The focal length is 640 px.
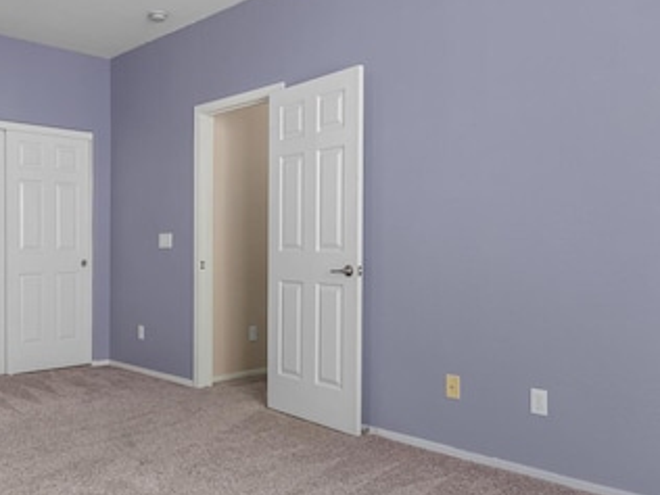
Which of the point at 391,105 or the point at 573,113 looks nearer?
the point at 573,113

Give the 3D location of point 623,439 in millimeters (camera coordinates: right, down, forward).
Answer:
(1166, 789, 2890)

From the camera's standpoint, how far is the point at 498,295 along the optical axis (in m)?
3.24

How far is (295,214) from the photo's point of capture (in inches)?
155

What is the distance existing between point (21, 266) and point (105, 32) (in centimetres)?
197

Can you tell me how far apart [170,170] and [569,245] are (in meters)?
3.02

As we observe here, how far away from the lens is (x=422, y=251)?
3481 mm

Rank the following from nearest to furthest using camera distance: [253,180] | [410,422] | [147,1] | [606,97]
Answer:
[606,97], [410,422], [147,1], [253,180]

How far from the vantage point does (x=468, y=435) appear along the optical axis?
3.31 meters

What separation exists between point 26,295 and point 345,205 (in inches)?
113

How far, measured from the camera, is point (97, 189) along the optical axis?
5.31 metres

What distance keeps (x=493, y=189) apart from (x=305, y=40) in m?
1.54

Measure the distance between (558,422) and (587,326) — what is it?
449 mm

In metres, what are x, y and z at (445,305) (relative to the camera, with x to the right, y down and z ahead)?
(0.56, 0.30, 3.40)

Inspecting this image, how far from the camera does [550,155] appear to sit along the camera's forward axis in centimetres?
309

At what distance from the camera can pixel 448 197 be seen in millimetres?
3401

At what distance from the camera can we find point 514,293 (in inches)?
125

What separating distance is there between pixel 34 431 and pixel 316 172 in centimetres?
220

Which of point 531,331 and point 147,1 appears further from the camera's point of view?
point 147,1

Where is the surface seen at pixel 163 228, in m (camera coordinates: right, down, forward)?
(-1.34, -0.15, 4.96)

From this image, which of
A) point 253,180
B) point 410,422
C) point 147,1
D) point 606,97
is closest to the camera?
point 606,97

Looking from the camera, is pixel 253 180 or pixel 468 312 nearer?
pixel 468 312

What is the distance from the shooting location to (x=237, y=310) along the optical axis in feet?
16.6
